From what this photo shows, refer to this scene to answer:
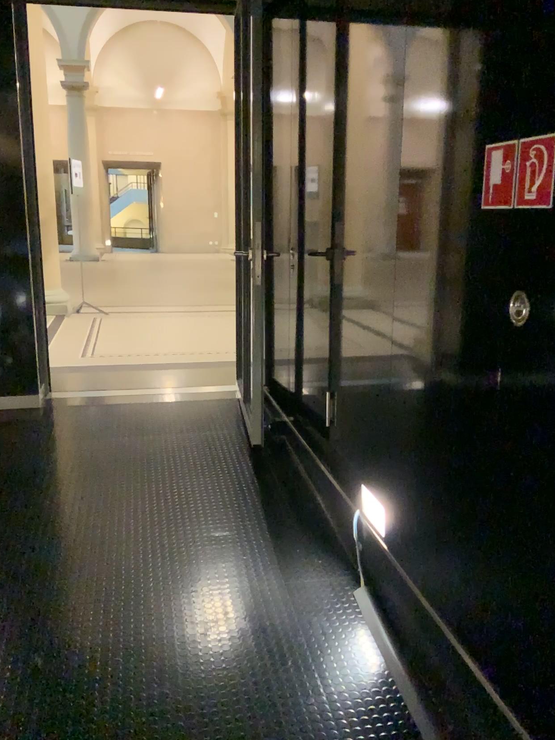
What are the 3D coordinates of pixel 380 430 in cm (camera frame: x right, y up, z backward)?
(37, -22, -255)

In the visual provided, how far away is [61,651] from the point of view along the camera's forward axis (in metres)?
2.33

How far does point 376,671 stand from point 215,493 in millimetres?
1471

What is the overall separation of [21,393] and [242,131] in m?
2.28

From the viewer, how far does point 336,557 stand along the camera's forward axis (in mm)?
2926

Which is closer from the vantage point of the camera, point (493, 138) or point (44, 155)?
point (493, 138)

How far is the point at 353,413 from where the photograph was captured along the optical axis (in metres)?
2.89

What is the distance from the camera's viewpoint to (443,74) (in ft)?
6.28

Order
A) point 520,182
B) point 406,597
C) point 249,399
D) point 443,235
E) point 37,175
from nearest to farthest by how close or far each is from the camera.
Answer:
point 520,182 → point 443,235 → point 406,597 → point 249,399 → point 37,175

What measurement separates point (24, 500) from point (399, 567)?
1835 millimetres

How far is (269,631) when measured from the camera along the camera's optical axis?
245cm

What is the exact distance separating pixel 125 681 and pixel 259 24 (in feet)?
11.2

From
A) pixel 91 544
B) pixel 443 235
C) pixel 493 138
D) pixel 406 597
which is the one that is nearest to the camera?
pixel 493 138

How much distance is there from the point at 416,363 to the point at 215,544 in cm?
131

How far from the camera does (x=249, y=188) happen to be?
419cm

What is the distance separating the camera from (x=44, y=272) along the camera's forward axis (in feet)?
15.8

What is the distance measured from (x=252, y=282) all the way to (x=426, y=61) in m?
2.38

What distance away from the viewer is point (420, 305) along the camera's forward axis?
7.26 ft

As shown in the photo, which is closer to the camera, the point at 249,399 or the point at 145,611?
the point at 145,611

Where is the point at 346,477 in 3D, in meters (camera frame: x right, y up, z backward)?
(0.29, -0.45, -2.99)

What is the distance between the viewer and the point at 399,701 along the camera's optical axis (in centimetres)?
213

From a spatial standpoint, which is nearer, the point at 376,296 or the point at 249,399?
the point at 376,296

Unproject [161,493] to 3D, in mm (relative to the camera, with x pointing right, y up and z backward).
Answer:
(-571, -612, -3524)
